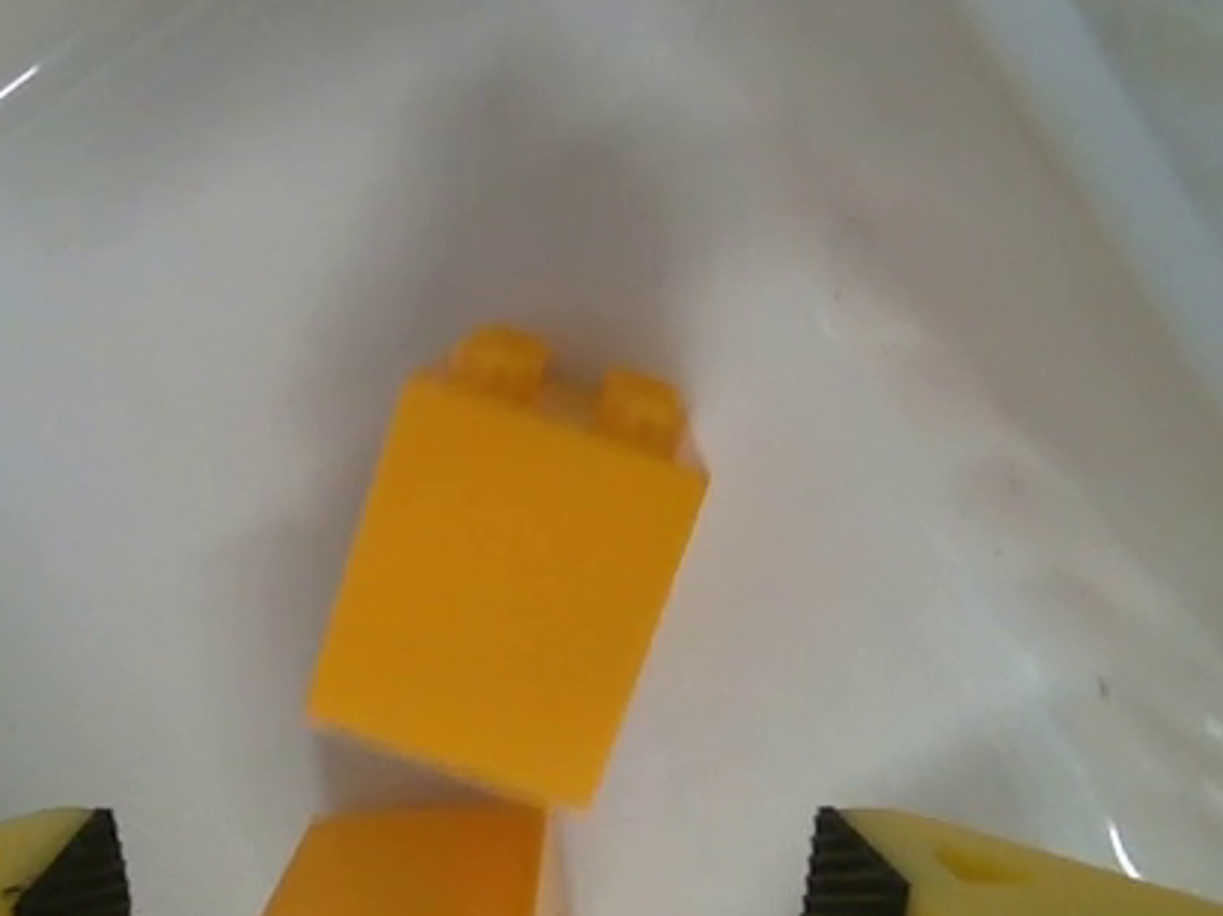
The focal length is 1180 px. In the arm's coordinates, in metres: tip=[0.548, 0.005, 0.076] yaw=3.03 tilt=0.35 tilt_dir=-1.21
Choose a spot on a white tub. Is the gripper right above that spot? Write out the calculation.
White tub: pixel (105, 147)
Spot straight below the gripper: (508, 740)
Gap right in the picture ≈ -0.052 m
Gap up in the picture ≈ 0.062 m
Picture right, in the arm's axes = (cos(yaw), sin(yaw)) = (cos(3.03), sin(3.03)) = (-0.994, 0.111)
Picture up, in the arm's axes = (-sin(yaw), cos(yaw)) = (-0.111, -0.994)
Move = gap right * picture right + gap up * picture up = -0.052 * (-0.994, 0.111) + 0.062 * (-0.111, -0.994) = (0.045, -0.067) m
Target = tip + move = (0.548, 0.005) + (0.045, -0.067) = (0.593, -0.062) m
Length of the move = sqrt(0.045^2 + (-0.067)^2) = 0.081 m
Lined up (within 0.02 m)? 0.081 >= 0.02, so no
